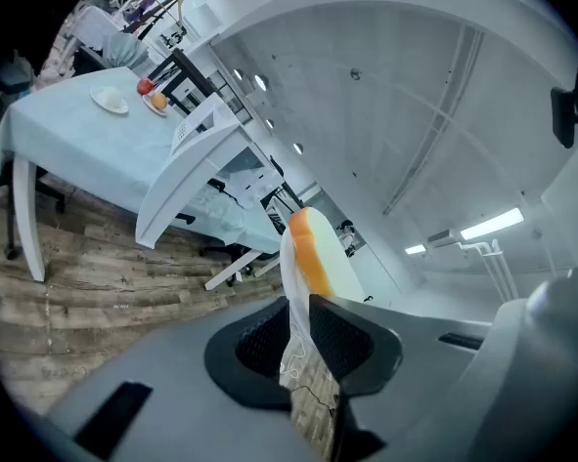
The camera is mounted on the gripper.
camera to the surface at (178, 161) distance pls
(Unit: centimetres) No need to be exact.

14

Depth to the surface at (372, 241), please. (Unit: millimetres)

4872

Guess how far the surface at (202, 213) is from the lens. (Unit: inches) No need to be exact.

17

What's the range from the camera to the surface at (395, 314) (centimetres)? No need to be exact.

6

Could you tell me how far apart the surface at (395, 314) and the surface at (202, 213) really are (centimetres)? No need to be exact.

50

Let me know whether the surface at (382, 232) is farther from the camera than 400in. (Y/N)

N.

